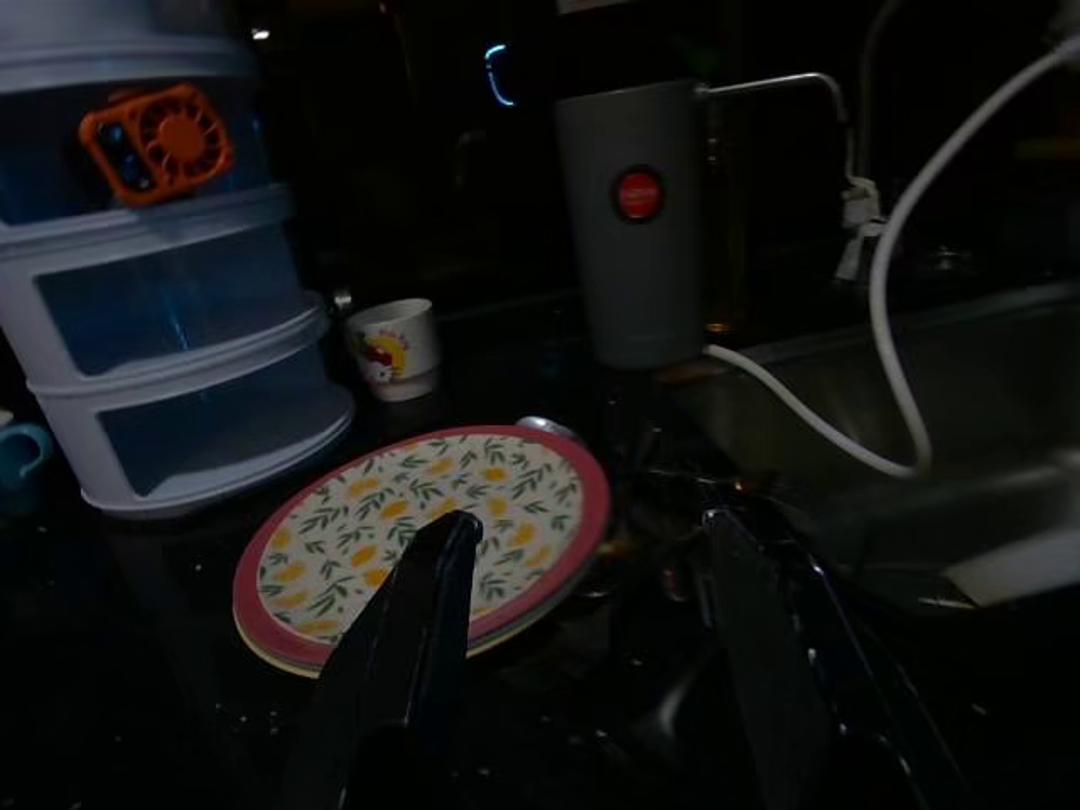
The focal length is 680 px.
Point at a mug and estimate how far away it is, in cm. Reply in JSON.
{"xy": [400, 346], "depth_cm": 63.2}
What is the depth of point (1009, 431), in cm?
70.8
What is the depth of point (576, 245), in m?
0.625
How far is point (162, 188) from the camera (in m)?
0.447
